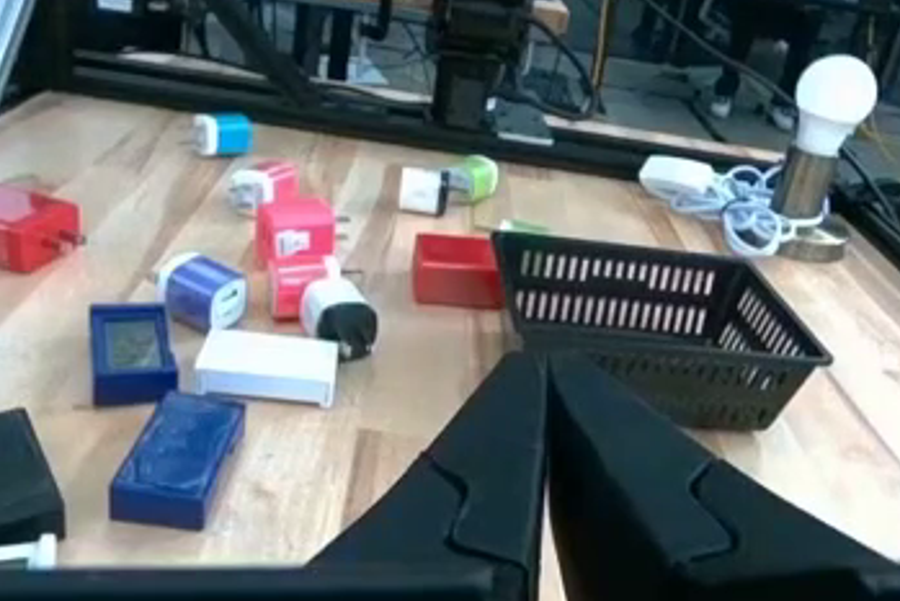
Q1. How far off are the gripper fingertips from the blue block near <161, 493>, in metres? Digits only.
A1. 0.237

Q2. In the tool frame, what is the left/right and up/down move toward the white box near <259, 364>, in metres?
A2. left: 0.113 / down: 0.122

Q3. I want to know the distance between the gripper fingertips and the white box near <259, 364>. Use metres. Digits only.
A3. 0.296

